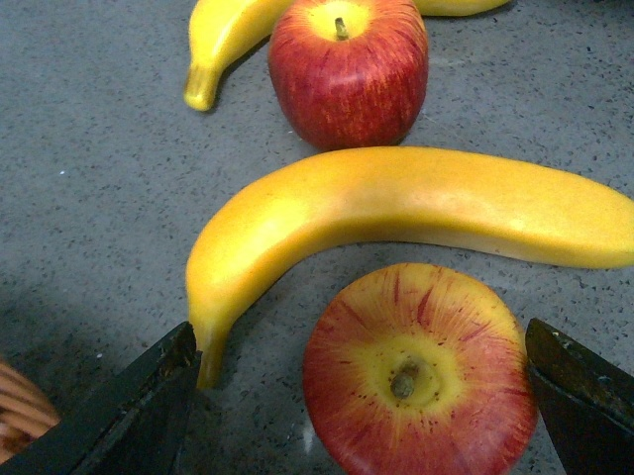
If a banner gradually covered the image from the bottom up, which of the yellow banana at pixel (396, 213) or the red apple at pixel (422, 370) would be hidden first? the red apple
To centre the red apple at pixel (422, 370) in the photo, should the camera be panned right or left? right
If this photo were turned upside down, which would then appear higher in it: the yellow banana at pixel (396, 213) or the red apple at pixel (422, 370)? the red apple
